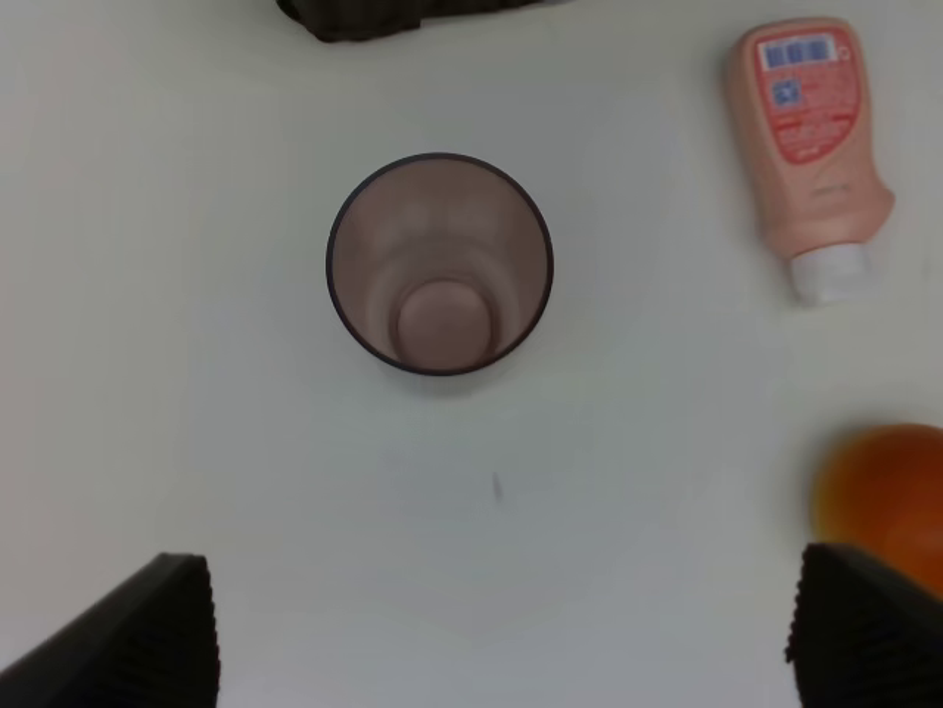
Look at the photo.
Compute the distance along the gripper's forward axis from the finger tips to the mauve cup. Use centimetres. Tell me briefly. Along the gripper's pointing direction, the mauve cup lies ahead of the fingertips by 21.2cm.
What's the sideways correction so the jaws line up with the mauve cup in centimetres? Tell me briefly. The lateral offset of the mauve cup from the gripper fingertips is 1.7cm left.
